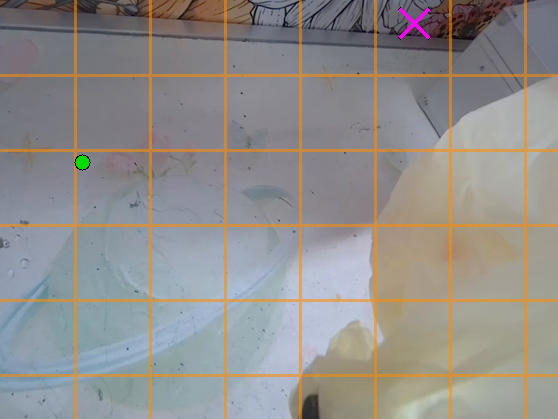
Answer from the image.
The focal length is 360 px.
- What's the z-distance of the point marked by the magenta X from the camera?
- 56.0 centimeters
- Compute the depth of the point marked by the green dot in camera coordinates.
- 35.5 centimeters
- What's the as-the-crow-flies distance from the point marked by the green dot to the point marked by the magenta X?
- 50.7 centimeters
